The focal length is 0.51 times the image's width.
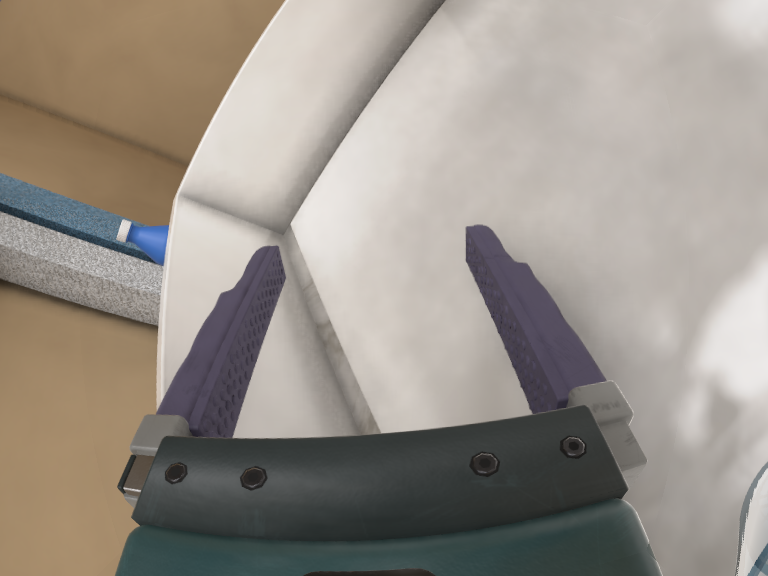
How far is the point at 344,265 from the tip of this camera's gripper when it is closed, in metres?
0.13

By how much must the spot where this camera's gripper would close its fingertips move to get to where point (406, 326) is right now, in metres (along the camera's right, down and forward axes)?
(0.018, 0.038, 0.058)

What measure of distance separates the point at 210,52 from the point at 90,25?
1.700ft

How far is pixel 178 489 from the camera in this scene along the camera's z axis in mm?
53

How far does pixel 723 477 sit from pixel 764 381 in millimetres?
36

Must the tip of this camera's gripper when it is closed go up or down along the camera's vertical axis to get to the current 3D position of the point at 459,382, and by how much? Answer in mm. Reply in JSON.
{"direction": "down", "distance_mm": 62}

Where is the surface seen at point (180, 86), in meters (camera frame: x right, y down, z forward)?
(-0.796, -0.789, 1.234)

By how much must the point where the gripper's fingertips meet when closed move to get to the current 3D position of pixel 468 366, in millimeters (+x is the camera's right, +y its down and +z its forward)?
(46, 54, 18)

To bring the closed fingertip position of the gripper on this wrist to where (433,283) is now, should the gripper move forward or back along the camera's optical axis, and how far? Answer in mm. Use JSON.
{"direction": "forward", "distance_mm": 51}

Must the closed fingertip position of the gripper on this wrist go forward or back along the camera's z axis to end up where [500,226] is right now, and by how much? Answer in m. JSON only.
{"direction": "forward", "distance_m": 0.026}

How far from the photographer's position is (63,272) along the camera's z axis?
0.54 meters

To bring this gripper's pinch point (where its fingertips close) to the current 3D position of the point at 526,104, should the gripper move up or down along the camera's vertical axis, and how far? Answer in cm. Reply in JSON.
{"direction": "up", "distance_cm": 9.1}

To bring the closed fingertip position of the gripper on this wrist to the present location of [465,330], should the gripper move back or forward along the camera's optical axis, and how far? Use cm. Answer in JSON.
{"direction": "forward", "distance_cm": 2.5}

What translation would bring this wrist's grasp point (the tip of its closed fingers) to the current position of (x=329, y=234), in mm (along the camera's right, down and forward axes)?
(-41, -30, 156)

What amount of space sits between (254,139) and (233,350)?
0.30 meters

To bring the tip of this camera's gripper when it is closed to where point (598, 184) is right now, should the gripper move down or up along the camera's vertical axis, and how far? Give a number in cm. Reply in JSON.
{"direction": "up", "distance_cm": 3.2}

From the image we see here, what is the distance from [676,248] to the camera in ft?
0.40

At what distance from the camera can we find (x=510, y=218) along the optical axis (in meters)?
0.19

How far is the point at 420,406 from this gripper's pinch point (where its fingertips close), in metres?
0.09

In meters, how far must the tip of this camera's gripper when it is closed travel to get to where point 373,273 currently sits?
0.10
